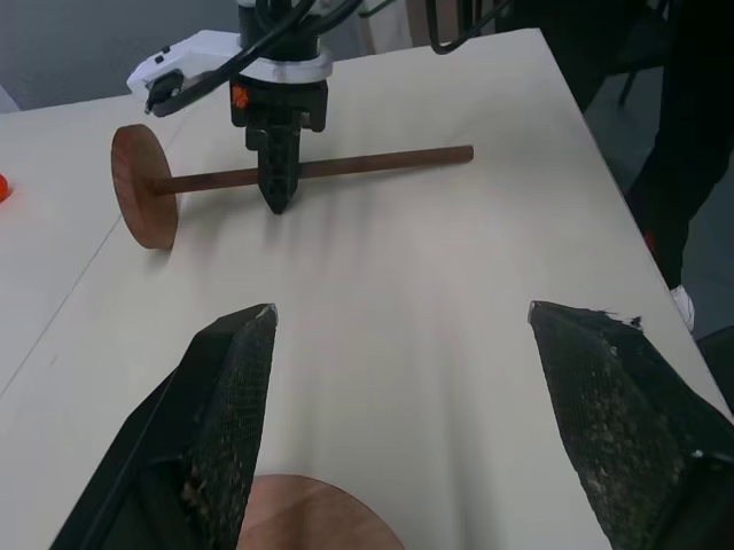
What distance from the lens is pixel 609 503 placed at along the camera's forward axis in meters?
0.070

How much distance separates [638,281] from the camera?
244mm

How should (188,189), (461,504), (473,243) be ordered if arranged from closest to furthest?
(461,504), (473,243), (188,189)

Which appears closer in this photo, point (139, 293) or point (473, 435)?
point (473, 435)

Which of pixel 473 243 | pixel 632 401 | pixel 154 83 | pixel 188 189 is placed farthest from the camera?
pixel 188 189

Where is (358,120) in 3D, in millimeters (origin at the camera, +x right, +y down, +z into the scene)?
(-8, -141, 405)

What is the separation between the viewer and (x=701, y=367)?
0.207 m

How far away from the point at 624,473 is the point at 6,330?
15.06 inches

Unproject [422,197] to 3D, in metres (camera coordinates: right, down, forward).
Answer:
(0.039, -0.056, 0.319)

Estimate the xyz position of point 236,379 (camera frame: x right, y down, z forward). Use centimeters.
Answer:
(-2.1, 1.7, 7.3)

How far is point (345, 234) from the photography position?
308mm

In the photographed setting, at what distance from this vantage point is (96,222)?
377 millimetres

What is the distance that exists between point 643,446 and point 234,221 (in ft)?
1.034

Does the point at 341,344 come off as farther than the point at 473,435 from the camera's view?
Yes

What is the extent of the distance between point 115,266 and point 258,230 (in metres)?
0.112

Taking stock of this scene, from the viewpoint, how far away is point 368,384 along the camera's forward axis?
232 millimetres

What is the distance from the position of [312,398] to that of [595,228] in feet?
0.639

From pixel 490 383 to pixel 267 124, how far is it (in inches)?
8.04

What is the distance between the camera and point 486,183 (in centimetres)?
31.8

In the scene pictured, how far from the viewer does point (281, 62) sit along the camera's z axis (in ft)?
0.824

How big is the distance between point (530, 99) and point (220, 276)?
11.52 inches

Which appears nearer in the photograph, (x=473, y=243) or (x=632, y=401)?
(x=632, y=401)

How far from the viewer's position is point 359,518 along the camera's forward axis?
181mm
